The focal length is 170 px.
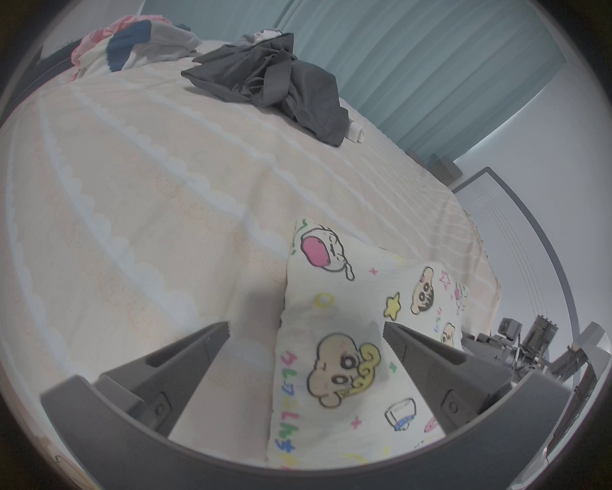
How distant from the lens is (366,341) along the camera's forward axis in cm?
9.2

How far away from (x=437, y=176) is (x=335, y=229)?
5.090 ft

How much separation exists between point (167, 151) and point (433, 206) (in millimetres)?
741

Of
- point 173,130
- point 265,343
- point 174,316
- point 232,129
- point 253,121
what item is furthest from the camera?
point 253,121

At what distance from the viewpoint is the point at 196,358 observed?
0.185ft

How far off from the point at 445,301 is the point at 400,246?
0.374ft

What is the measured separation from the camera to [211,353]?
69 millimetres

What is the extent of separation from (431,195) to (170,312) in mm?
837

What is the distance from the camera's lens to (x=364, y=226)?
0.206 metres

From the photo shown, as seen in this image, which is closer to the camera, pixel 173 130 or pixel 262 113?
pixel 173 130

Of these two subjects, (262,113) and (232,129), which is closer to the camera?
(232,129)

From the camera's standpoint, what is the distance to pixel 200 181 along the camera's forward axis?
0.384ft

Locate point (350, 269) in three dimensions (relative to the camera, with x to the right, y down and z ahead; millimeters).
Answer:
(34, 18, 121)

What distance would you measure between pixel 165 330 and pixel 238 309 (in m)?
0.045

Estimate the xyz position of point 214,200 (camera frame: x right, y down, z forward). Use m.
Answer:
(-0.071, -0.035, 0.117)

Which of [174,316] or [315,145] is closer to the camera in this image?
[174,316]

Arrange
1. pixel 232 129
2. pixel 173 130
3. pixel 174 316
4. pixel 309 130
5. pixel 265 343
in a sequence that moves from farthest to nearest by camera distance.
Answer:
pixel 309 130
pixel 232 129
pixel 173 130
pixel 265 343
pixel 174 316

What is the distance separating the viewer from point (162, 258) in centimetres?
8.2

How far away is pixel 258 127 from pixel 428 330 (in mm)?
316

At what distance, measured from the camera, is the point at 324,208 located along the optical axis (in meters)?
0.180

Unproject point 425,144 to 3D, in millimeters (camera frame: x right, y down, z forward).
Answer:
(1046, -879, 1109)

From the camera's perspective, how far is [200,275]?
91 millimetres

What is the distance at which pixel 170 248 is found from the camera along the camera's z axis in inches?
3.43
